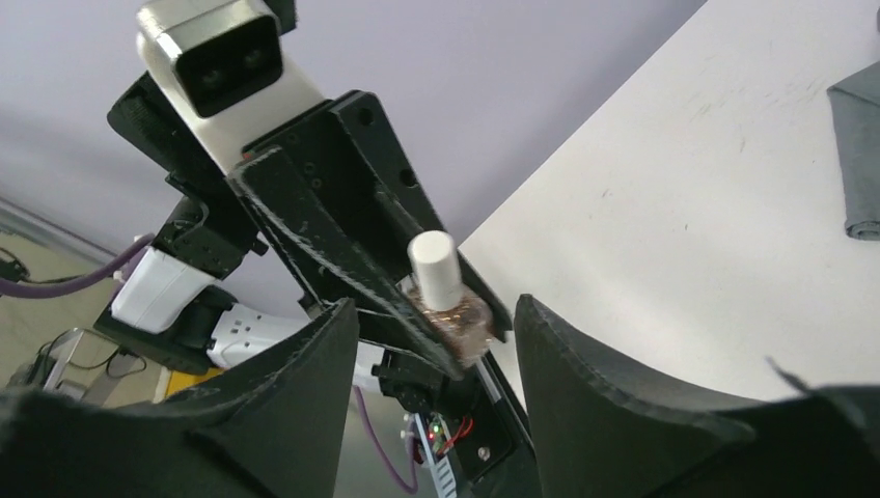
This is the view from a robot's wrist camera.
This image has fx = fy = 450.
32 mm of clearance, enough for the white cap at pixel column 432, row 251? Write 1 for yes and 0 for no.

1

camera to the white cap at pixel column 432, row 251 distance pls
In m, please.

0.157 m

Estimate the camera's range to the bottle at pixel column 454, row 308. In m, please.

0.177 m

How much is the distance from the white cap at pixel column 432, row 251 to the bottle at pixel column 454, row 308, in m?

0.032 m

